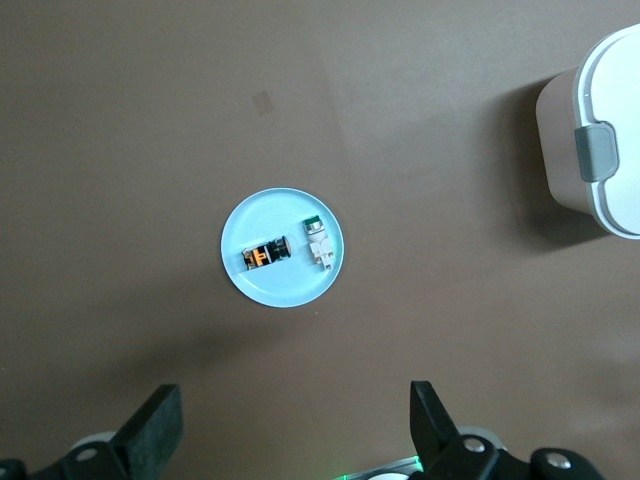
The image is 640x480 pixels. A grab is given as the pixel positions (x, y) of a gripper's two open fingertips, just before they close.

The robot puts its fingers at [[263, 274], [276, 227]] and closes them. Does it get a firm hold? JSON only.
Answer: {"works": true}

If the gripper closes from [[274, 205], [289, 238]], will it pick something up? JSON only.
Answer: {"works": false, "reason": "finger_hits_object"}

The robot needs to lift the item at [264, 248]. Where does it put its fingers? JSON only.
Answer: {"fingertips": [[260, 236], [272, 269]]}

